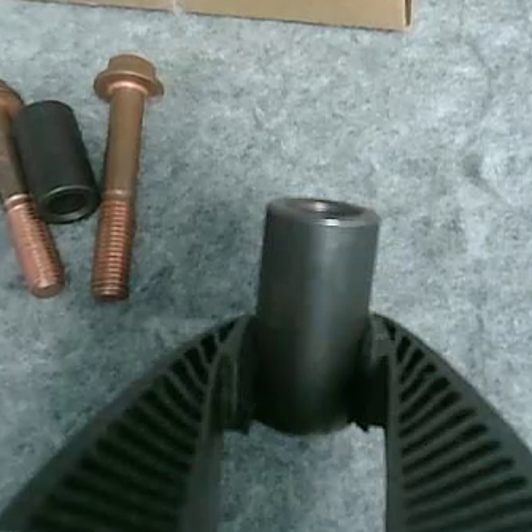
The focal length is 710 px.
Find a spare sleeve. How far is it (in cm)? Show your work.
Pixel: (56, 161)
Opposite edges: (34, 102), (74, 221)
Apparent size = √((74 - 34)² + (221 - 102)²) = 126 px
True size ≈ 3.8 cm
Distance from the camera = focal length × true size / apparent size = 710 × 3.8 / 126 = 21.4 cm
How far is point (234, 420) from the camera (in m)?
0.110
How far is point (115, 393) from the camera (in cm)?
18.5
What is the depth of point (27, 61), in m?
0.242
